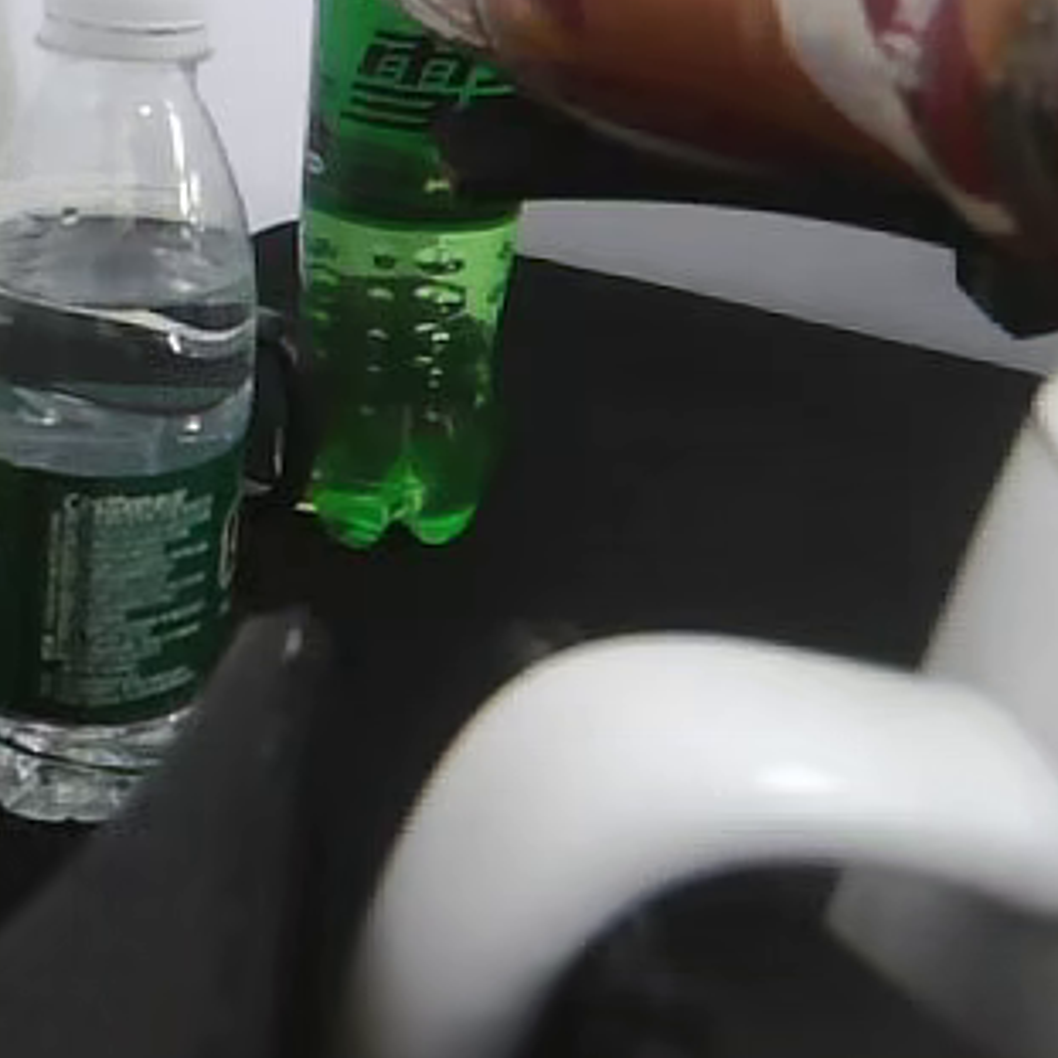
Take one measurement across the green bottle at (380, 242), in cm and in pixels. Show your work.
Physical span ≈ 6.3 cm
Opposite edges: (297, 236), (514, 253)
Span in the image = √((514 - 297)² + (253 - 236)²) = 218 px
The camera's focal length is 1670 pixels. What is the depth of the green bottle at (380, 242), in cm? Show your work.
Depth = focal length × physical span / span in the image = 1670 × 6.3 / 218 = 48.3 cm
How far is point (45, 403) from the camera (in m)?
0.319
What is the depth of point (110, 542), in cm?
32.2
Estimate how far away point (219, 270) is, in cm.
32.9
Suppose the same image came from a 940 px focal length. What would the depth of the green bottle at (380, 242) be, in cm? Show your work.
Depth = focal length × physical span / span in the image = 940 × 6.3 / 218 = 27.2 cm
